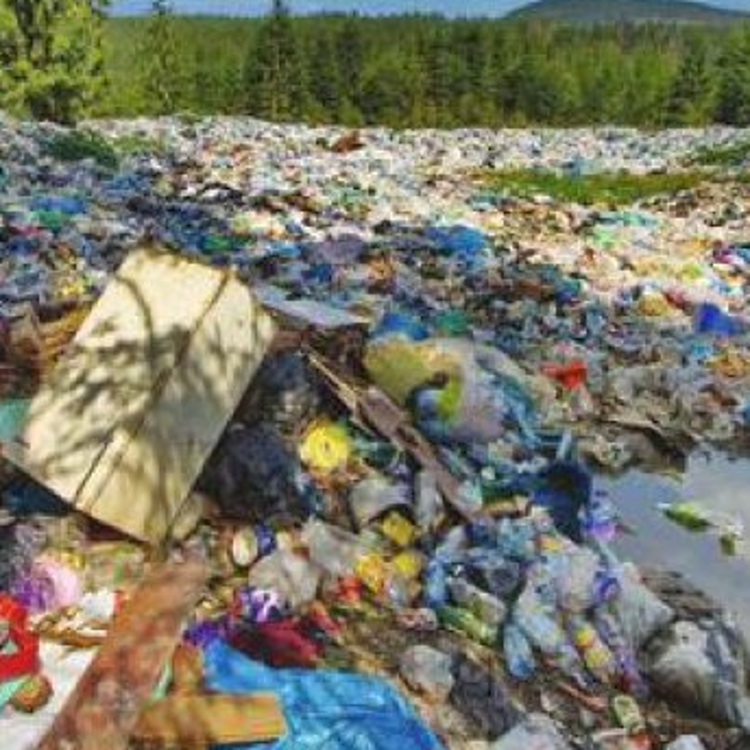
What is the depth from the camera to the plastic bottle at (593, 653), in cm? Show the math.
Opposite edges: (570, 618), (615, 682)
Actual size parallel to the image plane ≈ 26.8 cm
Apparent size = sqrt((615 - 570)^2 + (682 - 618)^2) = 78 px
Focal length ≈ 870 px
Distance = focal length * actual size / apparent size = 870 * 26.8 / 78 = 298.9 cm
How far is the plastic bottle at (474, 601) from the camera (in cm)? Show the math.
Opposite edges: (449, 585), (505, 617)
Actual size parallel to the image plane ≈ 23.1 cm
Apparent size = sqrt((505 - 449)^2 + (617 - 585)^2) = 64 px
Distance = focal length * actual size / apparent size = 870 * 23.1 / 64 = 314.0 cm
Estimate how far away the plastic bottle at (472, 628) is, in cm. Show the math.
Opposite edges: (439, 611), (497, 639)
Actual size parallel to the image plane ≈ 22.6 cm
Apparent size = sqrt((497 - 439)^2 + (639 - 611)^2) = 64 px
Distance = focal length * actual size / apparent size = 870 * 22.6 / 64 = 307.2 cm
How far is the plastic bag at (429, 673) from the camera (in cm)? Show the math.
Opposite edges: (429, 645), (429, 700)
Actual size parallel to the image plane ≈ 17.4 cm
Apparent size = 700 - 645 = 55 px
Distance = focal length * actual size / apparent size = 870 * 17.4 / 55 = 275.2 cm
